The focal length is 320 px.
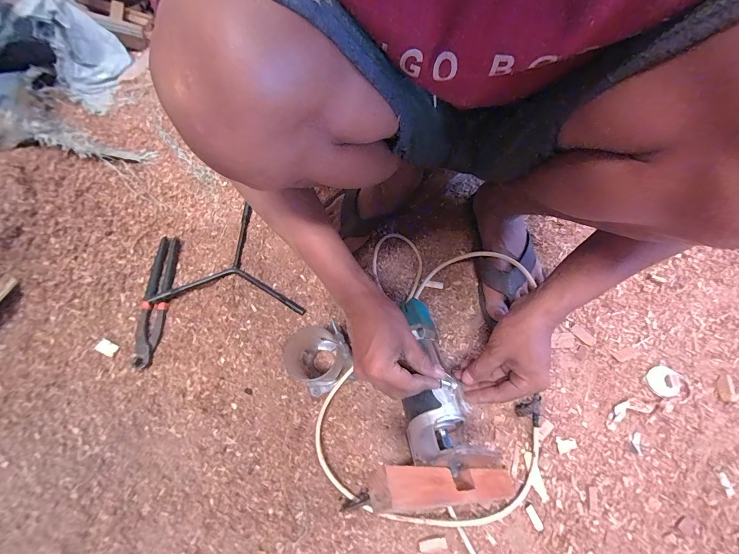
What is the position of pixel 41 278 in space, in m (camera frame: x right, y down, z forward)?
(-0.546, 0.002, 0.538)

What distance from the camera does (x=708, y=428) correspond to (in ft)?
1.515

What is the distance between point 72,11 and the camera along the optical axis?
69.6 centimetres

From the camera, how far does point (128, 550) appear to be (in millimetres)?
421

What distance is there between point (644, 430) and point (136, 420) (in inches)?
29.14

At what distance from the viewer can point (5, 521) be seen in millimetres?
406

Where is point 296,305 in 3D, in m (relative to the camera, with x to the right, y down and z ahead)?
(-0.122, 0.048, 0.542)

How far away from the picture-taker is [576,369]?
496mm

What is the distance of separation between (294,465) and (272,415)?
7.6 cm

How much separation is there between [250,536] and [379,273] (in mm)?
418

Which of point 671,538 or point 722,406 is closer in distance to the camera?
point 671,538

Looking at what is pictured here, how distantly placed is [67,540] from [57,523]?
25 mm

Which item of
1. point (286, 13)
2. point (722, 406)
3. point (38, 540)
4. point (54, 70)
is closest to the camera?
point (286, 13)

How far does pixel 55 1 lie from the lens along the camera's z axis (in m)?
0.671

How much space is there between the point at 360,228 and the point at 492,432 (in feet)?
1.227

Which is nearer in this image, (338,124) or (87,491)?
(338,124)

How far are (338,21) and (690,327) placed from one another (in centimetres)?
66.2

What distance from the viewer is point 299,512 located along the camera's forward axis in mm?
439

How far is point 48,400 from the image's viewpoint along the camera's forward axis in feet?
1.585

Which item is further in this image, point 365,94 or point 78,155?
point 78,155

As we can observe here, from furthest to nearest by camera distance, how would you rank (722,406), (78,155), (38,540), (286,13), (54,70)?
1. (54,70)
2. (78,155)
3. (722,406)
4. (38,540)
5. (286,13)

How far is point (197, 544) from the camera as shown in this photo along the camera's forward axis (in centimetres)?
43.8

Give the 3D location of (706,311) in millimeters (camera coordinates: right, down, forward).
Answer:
(544, 56, 521)
